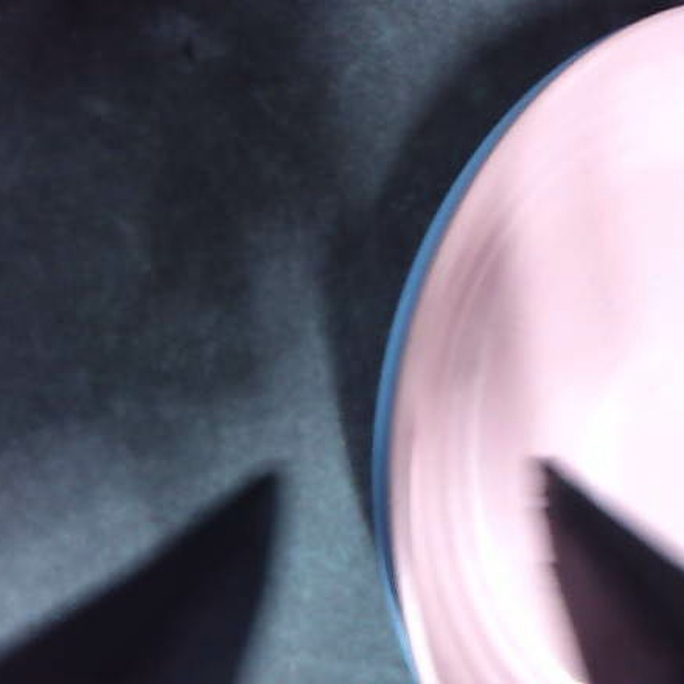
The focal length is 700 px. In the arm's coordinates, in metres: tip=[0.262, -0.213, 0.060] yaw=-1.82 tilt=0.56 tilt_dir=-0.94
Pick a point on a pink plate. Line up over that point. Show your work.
Pink plate: at (680, 328)
Where the gripper would land: (382, 466)
Error right in the picture ~ 0.087 m
Error up in the picture ~ 0.028 m
Picture right, in the arm's axes = (cos(yaw), sin(yaw)) = (cos(-1.82), sin(-1.82)) = (-0.247, -0.969)
Picture up, in the arm's axes = (-sin(yaw), cos(yaw)) = (0.969, -0.247)
Move = error right * picture right + error up * picture up = 0.087 * (-0.247, -0.969) + 0.028 * (0.969, -0.247) = (0.006, -0.091) m
New position = tip + move = (0.262, -0.213) + (0.006, -0.091) = (0.268, -0.304) m
Length of the move = sqrt(0.006**2 + (-0.091)**2) = 0.091 m
Already lined up (within 0.02 m)? 0.091 >= 0.02, so no
